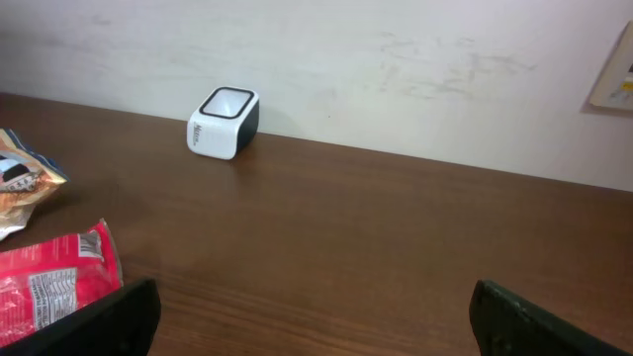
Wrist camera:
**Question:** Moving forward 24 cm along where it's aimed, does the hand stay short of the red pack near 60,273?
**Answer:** no

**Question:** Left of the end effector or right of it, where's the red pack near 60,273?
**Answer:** left

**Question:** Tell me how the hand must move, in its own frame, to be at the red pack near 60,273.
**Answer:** left by 19.8 cm, down by 10.0 cm, forward by 12.1 cm

